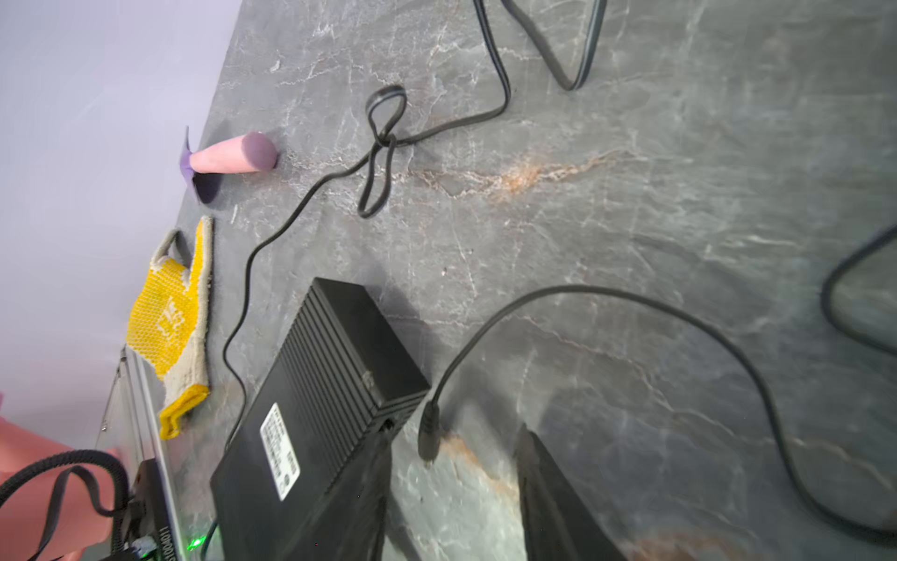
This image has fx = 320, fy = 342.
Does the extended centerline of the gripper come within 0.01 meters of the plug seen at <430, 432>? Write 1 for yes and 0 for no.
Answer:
0
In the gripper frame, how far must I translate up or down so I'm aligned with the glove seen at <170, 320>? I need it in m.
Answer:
down: 0.095 meters
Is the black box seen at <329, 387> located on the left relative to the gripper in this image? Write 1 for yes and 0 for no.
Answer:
1
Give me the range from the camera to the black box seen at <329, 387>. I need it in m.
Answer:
0.130 meters
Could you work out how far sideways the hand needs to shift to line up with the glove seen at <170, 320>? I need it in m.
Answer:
left: 0.278 meters
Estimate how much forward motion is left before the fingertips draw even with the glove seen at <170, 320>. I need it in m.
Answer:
0.199 meters
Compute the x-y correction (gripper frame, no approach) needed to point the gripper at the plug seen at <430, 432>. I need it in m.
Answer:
left: 0.008 meters; down: 0.025 meters
